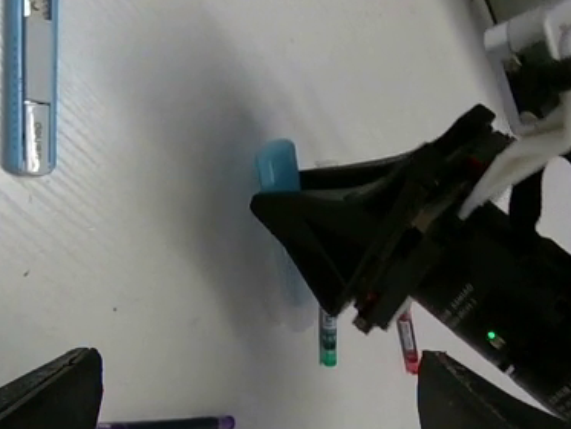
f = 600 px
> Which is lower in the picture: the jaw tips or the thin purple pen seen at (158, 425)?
In the picture, the thin purple pen seen at (158, 425) appears lower than the jaw tips.
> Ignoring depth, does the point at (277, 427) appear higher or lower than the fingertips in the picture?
The point at (277, 427) is lower in the picture.
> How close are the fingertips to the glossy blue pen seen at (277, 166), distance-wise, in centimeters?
Around 18.8cm to the glossy blue pen seen at (277, 166).
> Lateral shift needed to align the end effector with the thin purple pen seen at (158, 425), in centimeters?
6.1cm left or so.
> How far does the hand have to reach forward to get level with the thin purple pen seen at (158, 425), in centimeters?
Estimated 7.3cm.
